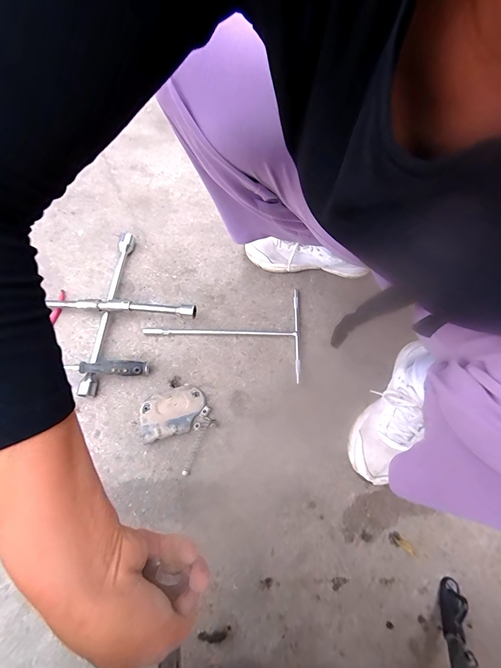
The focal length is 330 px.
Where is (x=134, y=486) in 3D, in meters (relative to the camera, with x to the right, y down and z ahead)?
(-0.185, 0.243, 0.518)

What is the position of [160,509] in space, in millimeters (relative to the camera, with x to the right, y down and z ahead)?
(-139, 273, 506)

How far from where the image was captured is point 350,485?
523 mm

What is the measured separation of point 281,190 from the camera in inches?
14.96

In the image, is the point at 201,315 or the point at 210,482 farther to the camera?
the point at 201,315

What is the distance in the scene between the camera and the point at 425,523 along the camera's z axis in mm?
504

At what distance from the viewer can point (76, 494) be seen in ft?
0.632

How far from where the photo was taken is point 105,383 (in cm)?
57.8

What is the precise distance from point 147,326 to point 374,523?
20.14 inches

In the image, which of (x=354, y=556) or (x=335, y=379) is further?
(x=335, y=379)

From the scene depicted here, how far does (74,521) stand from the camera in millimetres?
186

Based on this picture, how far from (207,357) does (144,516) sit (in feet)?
0.892

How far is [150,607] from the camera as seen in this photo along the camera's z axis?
0.197 meters

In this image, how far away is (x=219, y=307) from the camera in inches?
25.25

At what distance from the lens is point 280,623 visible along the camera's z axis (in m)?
0.458

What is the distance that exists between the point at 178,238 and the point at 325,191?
53.4cm

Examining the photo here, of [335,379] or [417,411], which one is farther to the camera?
[335,379]

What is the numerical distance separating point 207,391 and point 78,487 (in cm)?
38.3

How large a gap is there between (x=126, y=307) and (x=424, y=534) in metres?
0.620

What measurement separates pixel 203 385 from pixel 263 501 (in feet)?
0.697

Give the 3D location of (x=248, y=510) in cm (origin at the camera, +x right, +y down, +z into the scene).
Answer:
(-0.4, 27.4, 50.6)
